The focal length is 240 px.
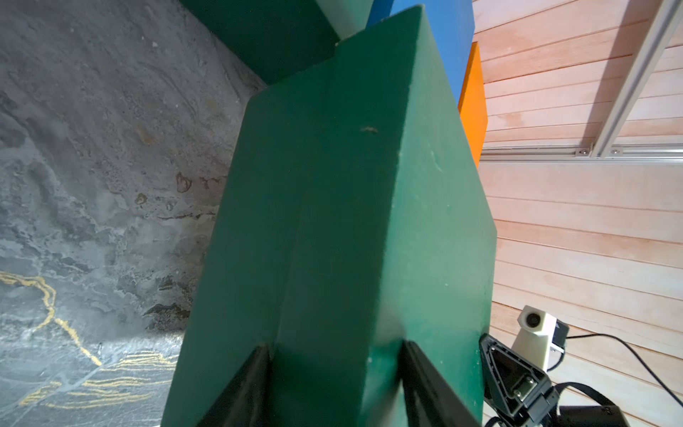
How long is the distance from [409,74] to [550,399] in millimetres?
367

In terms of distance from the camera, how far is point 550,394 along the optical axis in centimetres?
26.7

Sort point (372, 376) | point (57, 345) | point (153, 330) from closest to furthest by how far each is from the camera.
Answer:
point (372, 376)
point (57, 345)
point (153, 330)

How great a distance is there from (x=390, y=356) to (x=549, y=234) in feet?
2.786

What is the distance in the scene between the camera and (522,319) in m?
0.349

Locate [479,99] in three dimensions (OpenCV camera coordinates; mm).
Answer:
(318, -246, 529)

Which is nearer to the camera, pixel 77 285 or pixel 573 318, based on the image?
pixel 77 285

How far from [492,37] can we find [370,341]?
67.7cm

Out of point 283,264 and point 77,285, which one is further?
point 77,285

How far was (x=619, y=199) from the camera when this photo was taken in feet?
2.044

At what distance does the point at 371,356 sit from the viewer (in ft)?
0.239

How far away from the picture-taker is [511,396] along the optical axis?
0.268 metres

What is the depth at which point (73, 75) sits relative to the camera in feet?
0.516

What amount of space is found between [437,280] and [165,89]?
24.2 cm

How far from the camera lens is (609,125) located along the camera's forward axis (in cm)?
55.7

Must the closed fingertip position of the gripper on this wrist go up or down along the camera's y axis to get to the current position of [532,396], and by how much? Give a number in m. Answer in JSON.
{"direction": "down", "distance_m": 0.135}

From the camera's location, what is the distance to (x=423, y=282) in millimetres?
107

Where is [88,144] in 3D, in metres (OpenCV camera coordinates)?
(-0.173, -0.048, 0.166)

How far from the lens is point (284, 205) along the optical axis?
109 millimetres

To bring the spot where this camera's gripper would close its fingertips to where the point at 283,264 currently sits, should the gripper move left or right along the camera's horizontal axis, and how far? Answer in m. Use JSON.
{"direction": "left", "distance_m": 0.022}

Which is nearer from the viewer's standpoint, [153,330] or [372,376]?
[372,376]

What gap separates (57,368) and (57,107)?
168 mm

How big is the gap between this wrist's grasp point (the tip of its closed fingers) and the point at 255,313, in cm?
3.7

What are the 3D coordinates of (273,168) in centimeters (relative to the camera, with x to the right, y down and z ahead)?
(-3.1, -2.3, 11.9)

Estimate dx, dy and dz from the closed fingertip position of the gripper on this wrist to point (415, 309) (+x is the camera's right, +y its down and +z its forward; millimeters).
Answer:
(33, -15, 5)

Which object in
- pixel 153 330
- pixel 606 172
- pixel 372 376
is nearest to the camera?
pixel 372 376

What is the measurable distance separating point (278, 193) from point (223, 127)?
0.164 meters
